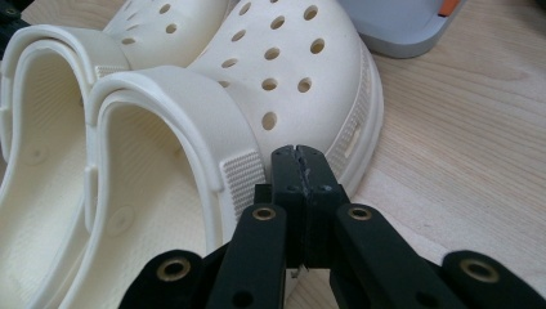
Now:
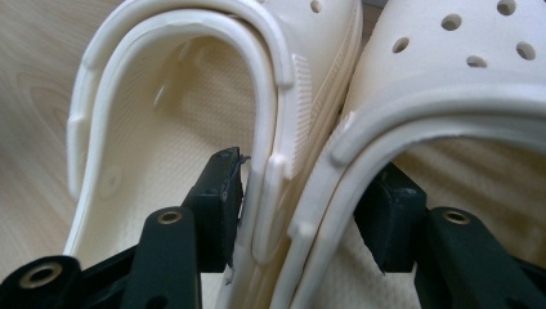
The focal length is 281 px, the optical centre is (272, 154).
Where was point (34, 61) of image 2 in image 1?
hidden
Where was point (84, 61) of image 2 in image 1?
[2, 70]
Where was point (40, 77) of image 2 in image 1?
hidden
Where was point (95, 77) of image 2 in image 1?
[11, 82]
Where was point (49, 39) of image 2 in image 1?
hidden
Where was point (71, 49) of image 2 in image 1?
hidden
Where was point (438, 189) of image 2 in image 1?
hidden
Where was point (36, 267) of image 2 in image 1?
on the gripper
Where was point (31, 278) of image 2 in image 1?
on the gripper
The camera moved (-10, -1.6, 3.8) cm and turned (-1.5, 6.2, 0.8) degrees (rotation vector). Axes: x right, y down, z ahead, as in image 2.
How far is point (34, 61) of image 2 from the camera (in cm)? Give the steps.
In image 1: hidden, so can't triangulate
Depth by eye ≈ 24.9 cm
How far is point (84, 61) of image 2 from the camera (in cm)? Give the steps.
In image 1: (2, 70)
Lens distortion: small
Without the rotation = (2, 70) rotated by (1.5, -6.2, -0.8) degrees = (-68, 55)
Parallax in x = -68 − 84 = -152 px
Pixels from centre = -68 − 272 = -340 px
Depth = (focal length × move right − pixels from centre × move ahead) ÷ parallax = (281 × (-10) − (-340) × 3.8) ÷ (-152) = (-2810 − (-1292)) ÷ (-152) = -1518 ÷ (-152) = 10.0 cm
